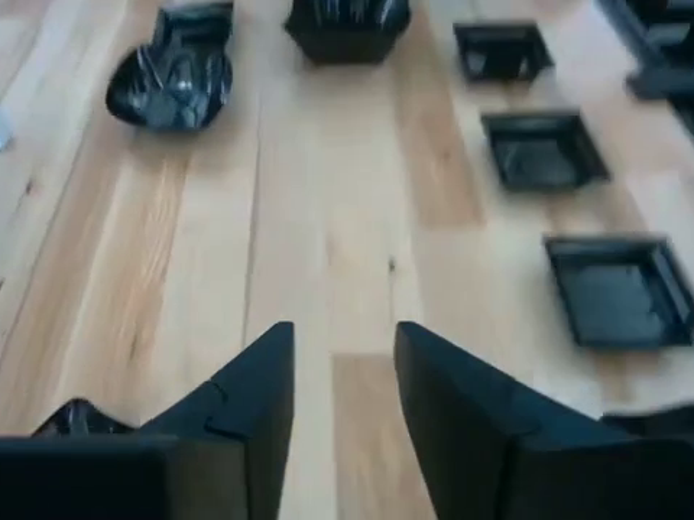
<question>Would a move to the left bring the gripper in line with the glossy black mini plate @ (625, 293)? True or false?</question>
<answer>false</answer>
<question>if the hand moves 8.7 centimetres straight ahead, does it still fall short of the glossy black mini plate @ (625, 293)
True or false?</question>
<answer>true</answer>
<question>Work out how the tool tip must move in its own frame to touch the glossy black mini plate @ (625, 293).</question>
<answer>right 14.7 centimetres / down 3.6 centimetres / forward 11.4 centimetres</answer>
